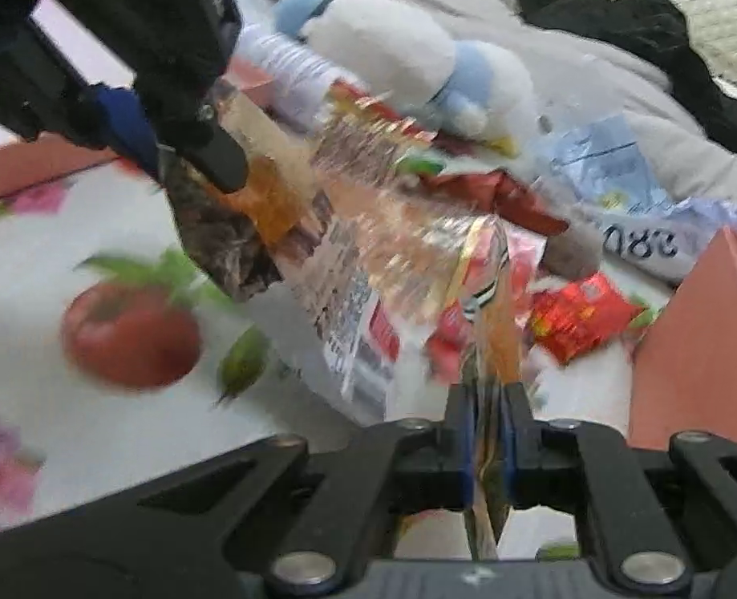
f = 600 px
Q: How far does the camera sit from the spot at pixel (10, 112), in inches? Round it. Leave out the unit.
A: 6
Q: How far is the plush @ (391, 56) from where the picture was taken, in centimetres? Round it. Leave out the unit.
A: 47
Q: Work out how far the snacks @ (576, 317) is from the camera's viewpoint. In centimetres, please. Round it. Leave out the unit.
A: 39
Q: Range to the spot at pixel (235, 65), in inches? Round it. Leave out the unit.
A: 19
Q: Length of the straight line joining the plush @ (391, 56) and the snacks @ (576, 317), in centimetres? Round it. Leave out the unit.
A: 26
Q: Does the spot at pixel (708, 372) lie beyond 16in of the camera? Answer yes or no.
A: no
